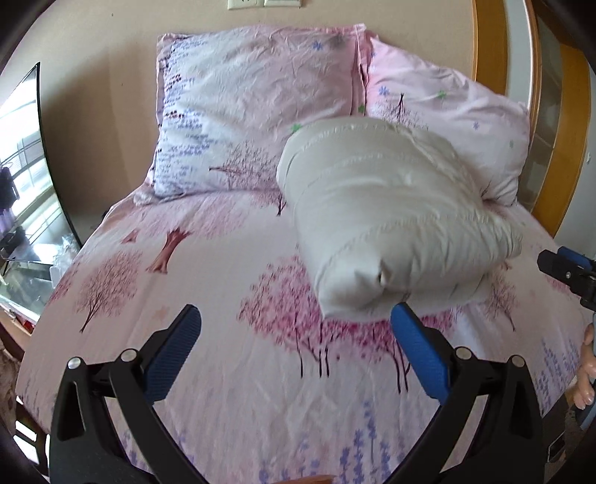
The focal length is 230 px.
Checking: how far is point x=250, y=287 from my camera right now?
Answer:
Approximately 9.9 inches.
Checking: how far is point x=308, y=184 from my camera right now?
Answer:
Approximately 8.5 inches.
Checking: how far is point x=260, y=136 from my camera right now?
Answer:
Approximately 14.8 inches.
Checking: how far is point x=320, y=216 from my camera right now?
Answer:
Approximately 7.0 inches.
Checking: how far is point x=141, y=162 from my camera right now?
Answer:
Approximately 20.3 inches.
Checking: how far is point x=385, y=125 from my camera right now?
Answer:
Approximately 10.0 inches.
